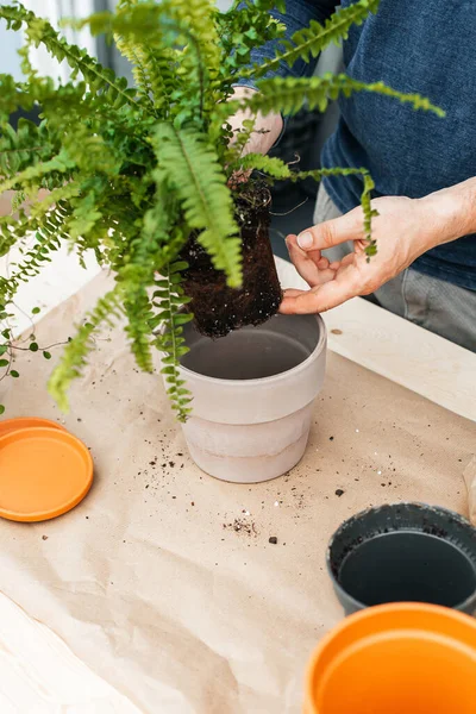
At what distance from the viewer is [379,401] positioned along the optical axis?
122 centimetres

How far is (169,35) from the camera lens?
26.7 inches

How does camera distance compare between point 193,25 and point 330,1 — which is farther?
point 330,1

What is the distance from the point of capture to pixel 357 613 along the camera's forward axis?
68 centimetres

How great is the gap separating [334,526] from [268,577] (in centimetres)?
13

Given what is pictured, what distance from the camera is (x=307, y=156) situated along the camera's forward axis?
2986mm

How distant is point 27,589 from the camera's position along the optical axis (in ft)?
3.08

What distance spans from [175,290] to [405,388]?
56cm

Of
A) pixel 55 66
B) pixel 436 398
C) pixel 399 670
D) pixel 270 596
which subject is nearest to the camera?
pixel 399 670

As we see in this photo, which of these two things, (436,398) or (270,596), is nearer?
(270,596)

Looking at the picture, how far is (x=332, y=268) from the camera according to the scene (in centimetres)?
116

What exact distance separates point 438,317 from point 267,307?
60 centimetres

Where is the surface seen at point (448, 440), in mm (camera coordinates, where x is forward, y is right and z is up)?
(1144, 331, -132)

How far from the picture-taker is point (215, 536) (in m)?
1.01

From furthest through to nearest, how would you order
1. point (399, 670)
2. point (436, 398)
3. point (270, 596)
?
point (436, 398), point (270, 596), point (399, 670)

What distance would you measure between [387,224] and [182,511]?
20.0 inches

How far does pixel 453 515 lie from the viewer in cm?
81

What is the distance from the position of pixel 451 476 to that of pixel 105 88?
724 mm

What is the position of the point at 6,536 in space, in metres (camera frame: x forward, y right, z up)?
(1.01, -0.32, -0.25)

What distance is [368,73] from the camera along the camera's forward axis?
1.26m

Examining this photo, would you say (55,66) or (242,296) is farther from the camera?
(55,66)

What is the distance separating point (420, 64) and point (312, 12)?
26cm

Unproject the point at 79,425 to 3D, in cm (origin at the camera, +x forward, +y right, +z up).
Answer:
(119, -26, -11)
